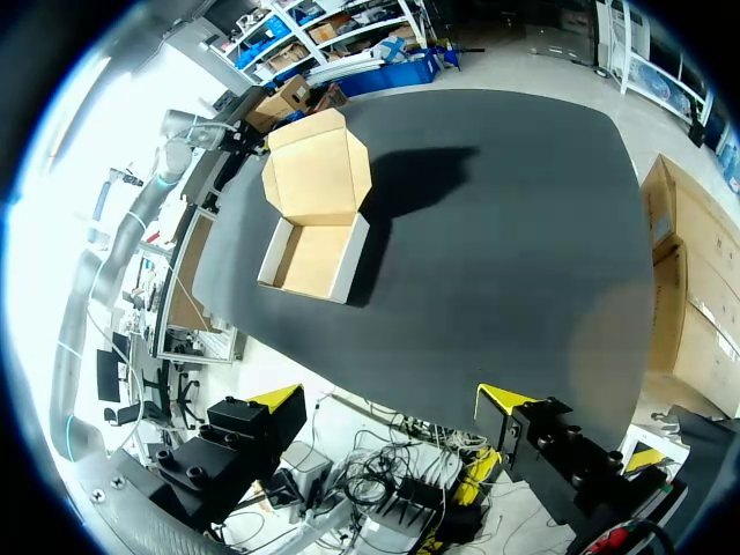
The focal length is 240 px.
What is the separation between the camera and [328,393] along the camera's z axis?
1.169 m

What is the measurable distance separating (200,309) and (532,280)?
1867 millimetres

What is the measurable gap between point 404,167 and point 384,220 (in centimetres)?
12.4

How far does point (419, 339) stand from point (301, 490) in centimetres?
105.0

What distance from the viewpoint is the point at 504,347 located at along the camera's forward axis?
284 millimetres

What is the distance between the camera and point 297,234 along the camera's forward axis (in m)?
0.478

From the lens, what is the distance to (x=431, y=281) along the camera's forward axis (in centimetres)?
34.4

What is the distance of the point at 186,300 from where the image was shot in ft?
4.054

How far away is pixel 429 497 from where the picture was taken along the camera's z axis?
77.1cm

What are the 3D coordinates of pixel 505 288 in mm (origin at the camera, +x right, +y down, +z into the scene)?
(159, -11, 301)

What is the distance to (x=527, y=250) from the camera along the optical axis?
0.299 meters

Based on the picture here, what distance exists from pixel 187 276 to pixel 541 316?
1.724m

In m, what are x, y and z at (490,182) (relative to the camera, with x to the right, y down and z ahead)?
(0.170, -0.188, 0.343)

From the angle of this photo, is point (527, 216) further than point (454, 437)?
No

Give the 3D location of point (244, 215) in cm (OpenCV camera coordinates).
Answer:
(-43.1, -24.3, 61.4)

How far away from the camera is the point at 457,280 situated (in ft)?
1.081

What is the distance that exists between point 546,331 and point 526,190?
221mm

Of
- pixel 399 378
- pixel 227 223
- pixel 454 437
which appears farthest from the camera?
pixel 454 437

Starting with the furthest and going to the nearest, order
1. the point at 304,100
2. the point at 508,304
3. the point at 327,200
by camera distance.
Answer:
the point at 304,100, the point at 327,200, the point at 508,304

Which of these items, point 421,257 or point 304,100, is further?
point 304,100

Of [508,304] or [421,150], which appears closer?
[508,304]

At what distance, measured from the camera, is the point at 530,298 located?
284 mm

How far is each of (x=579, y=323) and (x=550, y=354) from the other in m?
0.060
